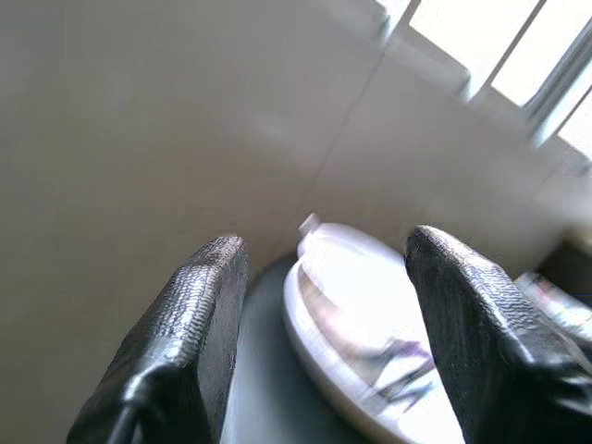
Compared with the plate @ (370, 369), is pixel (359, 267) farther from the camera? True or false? True
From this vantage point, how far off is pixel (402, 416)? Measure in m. 0.235 meters
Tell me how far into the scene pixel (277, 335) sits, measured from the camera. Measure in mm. 267 millimeters
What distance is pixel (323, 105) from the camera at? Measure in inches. 18.1 inches
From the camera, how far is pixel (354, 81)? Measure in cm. 45.4 centimeters
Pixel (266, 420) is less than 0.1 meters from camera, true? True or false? False
